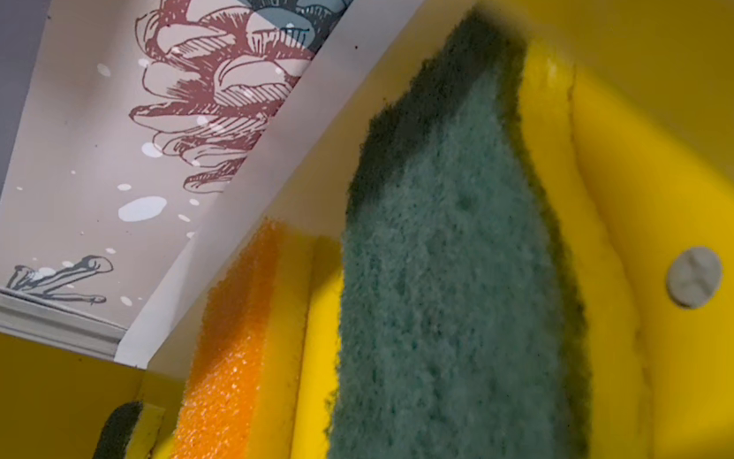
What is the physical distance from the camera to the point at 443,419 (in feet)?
0.343

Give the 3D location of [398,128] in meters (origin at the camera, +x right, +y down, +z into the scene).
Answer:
(0.009, -0.024, 0.156)

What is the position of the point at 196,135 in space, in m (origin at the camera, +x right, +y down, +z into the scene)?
(-0.149, -0.079, 0.563)

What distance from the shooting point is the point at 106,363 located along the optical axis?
0.482 meters

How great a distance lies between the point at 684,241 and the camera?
0.095m

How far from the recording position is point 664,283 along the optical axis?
0.315 ft

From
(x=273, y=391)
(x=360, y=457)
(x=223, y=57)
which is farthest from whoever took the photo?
(x=223, y=57)

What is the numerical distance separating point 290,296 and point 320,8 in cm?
27.5

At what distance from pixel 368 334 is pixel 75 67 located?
47.5 cm

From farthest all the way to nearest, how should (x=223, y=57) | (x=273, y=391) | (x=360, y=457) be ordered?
(x=223, y=57), (x=273, y=391), (x=360, y=457)

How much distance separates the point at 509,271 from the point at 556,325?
0.015 m

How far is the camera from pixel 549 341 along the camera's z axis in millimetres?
90

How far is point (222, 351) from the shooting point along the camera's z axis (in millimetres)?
243

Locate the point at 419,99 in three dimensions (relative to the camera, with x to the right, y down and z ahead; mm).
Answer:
(14, -31, 151)

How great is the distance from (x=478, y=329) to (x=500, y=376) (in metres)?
0.010

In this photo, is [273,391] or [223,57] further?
[223,57]

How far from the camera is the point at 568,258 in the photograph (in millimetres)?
96

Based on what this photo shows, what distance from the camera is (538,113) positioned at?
119 millimetres

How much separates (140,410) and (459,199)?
0.316m

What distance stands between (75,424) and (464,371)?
43.0cm

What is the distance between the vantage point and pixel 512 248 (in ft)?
0.341
